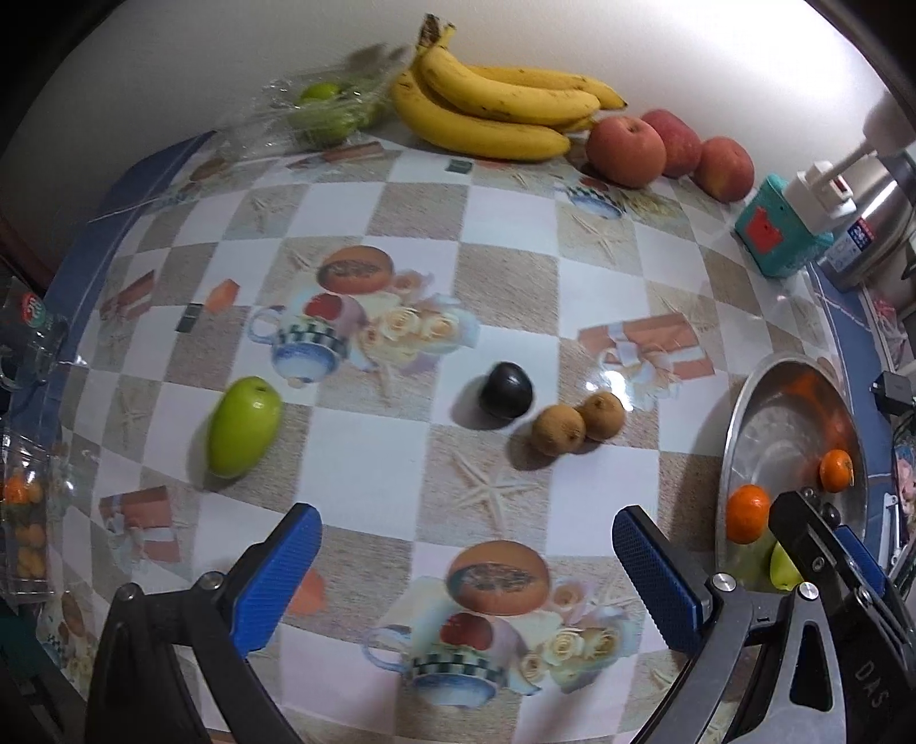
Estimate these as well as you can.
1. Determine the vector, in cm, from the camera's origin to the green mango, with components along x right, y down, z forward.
-10.7, 1.2, 14.8
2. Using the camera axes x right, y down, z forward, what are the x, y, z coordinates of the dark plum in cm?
2.1, -0.6, 16.8
